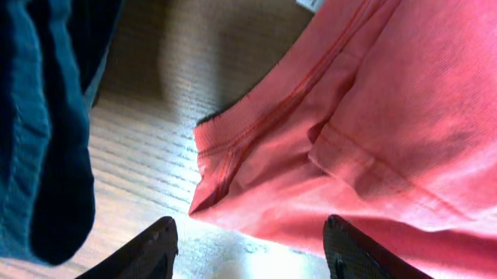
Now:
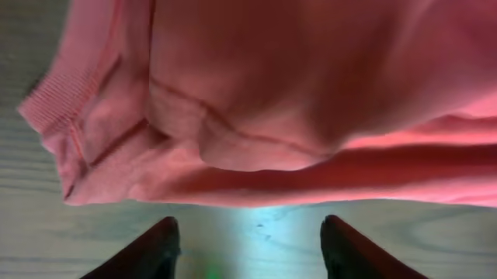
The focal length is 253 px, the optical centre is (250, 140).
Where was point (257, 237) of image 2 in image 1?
out of view
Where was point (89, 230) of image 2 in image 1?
hidden
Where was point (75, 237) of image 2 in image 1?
hidden
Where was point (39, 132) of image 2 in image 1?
[195, 150]
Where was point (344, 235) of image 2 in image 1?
on the gripper
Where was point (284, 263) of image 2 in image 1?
out of view
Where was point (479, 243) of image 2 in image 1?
out of view
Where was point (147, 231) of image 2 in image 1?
on the gripper
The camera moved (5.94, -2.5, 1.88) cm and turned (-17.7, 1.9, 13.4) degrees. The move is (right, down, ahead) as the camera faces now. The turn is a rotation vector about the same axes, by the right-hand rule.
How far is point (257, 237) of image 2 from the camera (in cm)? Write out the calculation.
Same point in image 1: out of view, so can't triangulate
Estimated depth ≈ 17.7 cm
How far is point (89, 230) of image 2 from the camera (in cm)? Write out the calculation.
Same point in image 1: hidden, so can't triangulate
Estimated depth ≈ 16.2 cm
